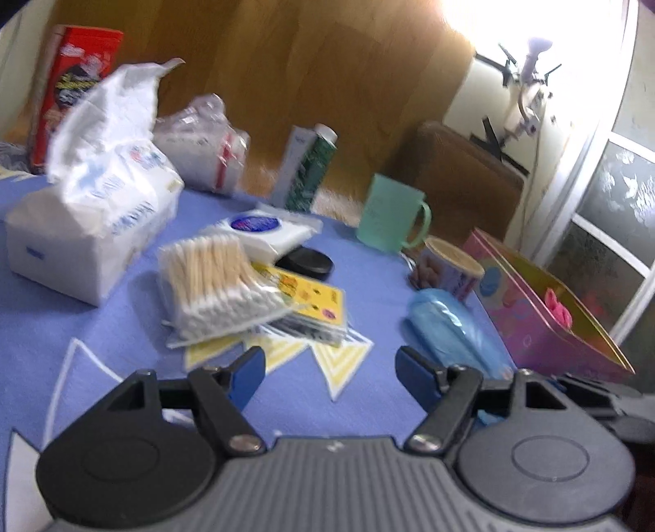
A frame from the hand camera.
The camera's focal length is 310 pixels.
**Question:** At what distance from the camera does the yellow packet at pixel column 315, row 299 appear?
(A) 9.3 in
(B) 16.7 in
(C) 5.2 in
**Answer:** (A)

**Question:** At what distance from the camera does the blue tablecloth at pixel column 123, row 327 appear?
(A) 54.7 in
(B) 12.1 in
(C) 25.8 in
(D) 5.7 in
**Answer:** (D)

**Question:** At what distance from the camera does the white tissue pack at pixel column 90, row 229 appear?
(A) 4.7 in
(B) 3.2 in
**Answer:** (A)

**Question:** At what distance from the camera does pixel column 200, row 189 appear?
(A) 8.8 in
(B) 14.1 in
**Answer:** (B)

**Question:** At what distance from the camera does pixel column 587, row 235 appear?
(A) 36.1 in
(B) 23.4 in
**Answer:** (B)

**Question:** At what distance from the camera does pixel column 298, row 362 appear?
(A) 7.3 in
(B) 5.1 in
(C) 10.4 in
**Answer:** (A)

